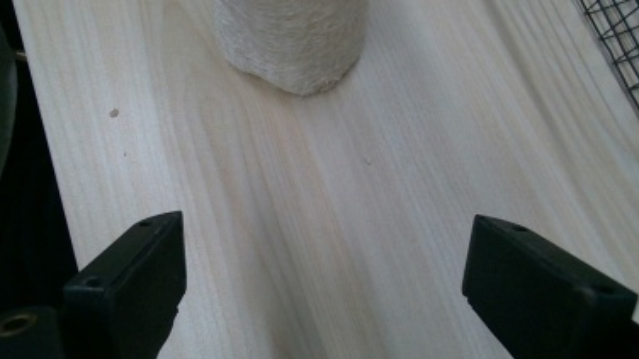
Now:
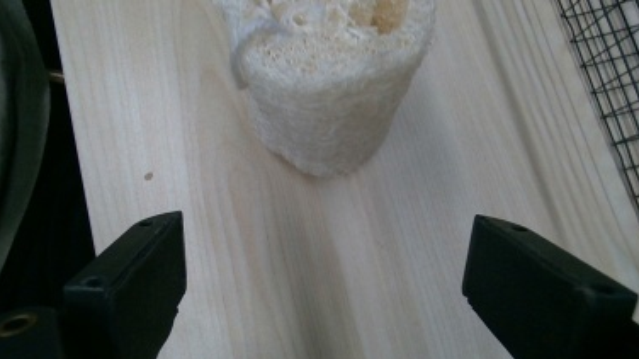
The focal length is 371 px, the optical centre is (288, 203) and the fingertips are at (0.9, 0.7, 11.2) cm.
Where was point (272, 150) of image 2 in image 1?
[243, 69]
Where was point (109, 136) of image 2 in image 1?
[70, 76]
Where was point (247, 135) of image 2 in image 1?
[216, 62]
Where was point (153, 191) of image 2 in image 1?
[120, 128]
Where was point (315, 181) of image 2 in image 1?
[292, 100]
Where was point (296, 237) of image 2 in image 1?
[276, 162]
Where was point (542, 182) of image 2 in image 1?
[531, 85]
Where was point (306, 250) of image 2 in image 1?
[289, 174]
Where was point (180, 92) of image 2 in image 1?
[143, 26]
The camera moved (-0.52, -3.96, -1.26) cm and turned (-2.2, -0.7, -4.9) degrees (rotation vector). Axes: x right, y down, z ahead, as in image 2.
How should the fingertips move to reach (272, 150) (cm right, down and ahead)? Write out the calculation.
Same point in image 1: (243, 69)
Lens distortion: small
Corrected for the turn = (243, 69) rotated by (2.2, 0.7, 4.9) degrees = (259, 50)
Shift in y = 50 - 150 = -100 px
Pixels from centre = 50 - 203 = -153 px
Depth = (focal length · move down - pixels from centre · move ahead) / shift = (371 · (-3.96) - (-153) · (-1.26)) / (-100) = (-1469.16 - 192.78) / (-100) = -1661.94 / (-100) = 16.6 cm
Right of the camera = (x - centre x) · depth / focal length = (272 - 288) · 16.6 / 371 = -0.7 cm
Down from the camera = (y - centre y) · depth / focal length = (150 - 203) · 16.6 / 371 = -2.4 cm
From the fingertips = (right, down, depth) - fingertips = (-0.7, -2.4, 16.6) - (0.9, 0.7, 11.2) = (-1.6, -3.1, 5.4) cm
If I closed now, would that point be between the fingertips? no
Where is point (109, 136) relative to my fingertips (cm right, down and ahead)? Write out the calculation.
Same point in image 1: (70, 76)
Lens distortion: small
Corrected for the turn = (70, 76) rotated by (2.2, 0.7, 4.9) degrees = (85, 43)
Shift in y = 43 - 136 = -93 px
Pixels from centre = 43 - 203 = -160 px
Depth = (focal length · move down - pixels from centre · move ahead) / shift = (371 · (-3.96) - (-160) · (-1.26)) / (-93) = (-1469.16 - 201.6) / (-93) = -1670.76 / (-93) = 18.0 cm
Right of the camera = (x - centre x) · depth / focal length = (109 - 288) · 18.0 / 371 = -8.7 cm
Down from the camera = (y - centre y) · depth / focal length = (136 - 203) · 18.0 / 371 = -3.3 cm
From the fingertips = (right, down, depth) - fingertips = (-8.7, -3.3, 18.0) - (0.9, 0.7, 11.2) = (-9.6, -4.0, 6.8) cm
If I closed now, would that point be between the fingertips? no
